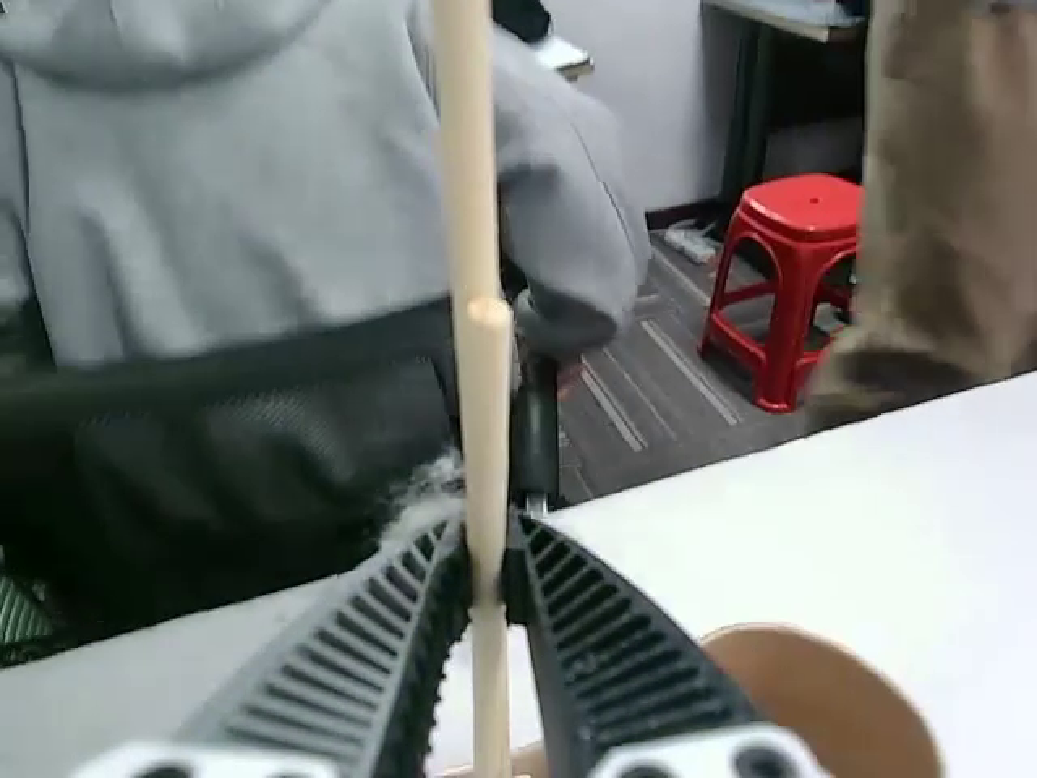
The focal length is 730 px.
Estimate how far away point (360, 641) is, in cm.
9.4
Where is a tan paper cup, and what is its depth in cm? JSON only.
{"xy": [812, 688], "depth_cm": 22.2}
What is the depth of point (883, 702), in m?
0.204
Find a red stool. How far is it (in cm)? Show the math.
Pixel: (801, 218)
Endpoints: (756, 404), (809, 176)
Size in pixels = sqrt((809 - 756)**2 + (404 - 176)**2) = 234 px
Physical size ~ 58.9 cm
Distance = focal length * physical size / size in pixels = 730 * 58.9 / 234 = 183.7 cm
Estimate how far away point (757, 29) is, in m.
2.357
